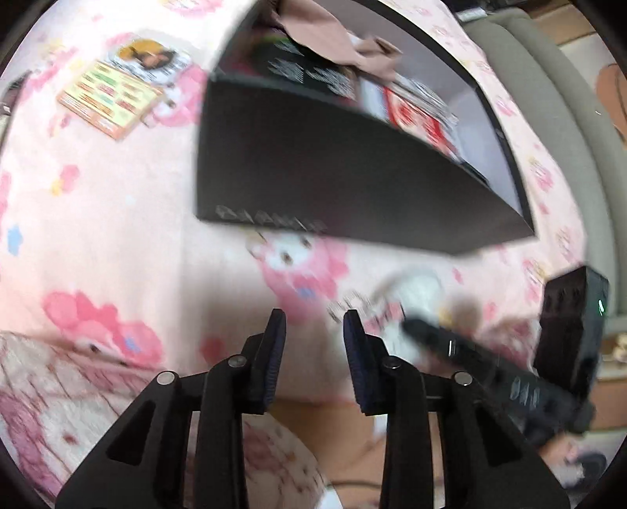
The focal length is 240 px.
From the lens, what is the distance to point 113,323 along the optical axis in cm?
10.6

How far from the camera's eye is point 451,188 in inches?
3.65

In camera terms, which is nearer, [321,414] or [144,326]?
[144,326]

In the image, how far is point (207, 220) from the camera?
0.469 feet

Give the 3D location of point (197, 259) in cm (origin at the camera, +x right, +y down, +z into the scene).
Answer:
(-7.2, 0.2, 14.0)

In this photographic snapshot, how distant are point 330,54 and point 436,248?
0.20m

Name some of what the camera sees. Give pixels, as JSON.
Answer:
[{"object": "packets", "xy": [411, 113]}]

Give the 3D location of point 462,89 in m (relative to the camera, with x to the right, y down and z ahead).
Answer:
(0.206, -0.229, 0.221)

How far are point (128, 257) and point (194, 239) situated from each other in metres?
0.05

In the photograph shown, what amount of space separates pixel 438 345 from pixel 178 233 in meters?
0.18

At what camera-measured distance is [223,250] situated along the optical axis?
0.489 feet

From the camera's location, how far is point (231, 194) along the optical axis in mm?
111

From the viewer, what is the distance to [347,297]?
18.4 centimetres

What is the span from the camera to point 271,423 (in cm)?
12.0

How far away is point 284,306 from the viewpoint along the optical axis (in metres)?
0.16

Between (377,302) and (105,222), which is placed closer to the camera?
(105,222)

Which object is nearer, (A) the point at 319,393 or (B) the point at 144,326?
(B) the point at 144,326

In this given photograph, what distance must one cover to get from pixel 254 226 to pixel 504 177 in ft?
0.86
